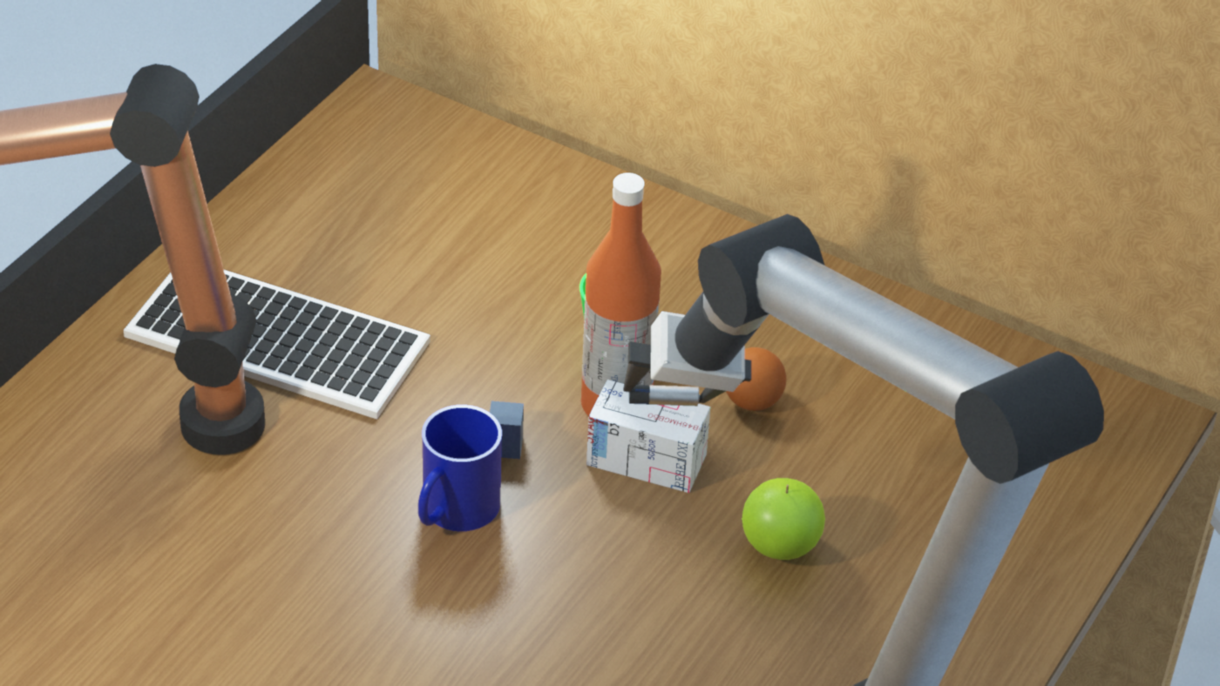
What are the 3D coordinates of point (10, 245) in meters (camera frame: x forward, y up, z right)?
(4.419, 0.161, -0.983)

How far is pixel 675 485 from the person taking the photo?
9.048ft

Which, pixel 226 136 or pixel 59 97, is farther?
pixel 59 97

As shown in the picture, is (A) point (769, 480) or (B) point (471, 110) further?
(B) point (471, 110)

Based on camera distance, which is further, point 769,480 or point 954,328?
point 954,328

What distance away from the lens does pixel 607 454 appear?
2.762 meters

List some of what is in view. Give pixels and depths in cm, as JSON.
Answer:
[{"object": "box", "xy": [647, 439], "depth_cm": 272.7}, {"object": "keyboard", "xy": [301, 344], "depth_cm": 287.4}]

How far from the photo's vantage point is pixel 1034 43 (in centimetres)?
278.6

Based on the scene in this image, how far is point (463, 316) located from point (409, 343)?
85 millimetres

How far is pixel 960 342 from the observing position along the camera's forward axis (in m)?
2.063

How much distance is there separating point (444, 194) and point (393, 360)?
0.299 m

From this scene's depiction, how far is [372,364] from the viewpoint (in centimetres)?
285.6

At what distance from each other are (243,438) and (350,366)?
154 millimetres

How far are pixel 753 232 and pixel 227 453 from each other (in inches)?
28.94

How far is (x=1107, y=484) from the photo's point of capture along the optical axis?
279.1cm

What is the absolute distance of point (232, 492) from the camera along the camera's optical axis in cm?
273.6

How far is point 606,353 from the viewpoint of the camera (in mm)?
2757

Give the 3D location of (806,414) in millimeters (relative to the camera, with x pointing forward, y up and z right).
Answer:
(2849, -76, 208)
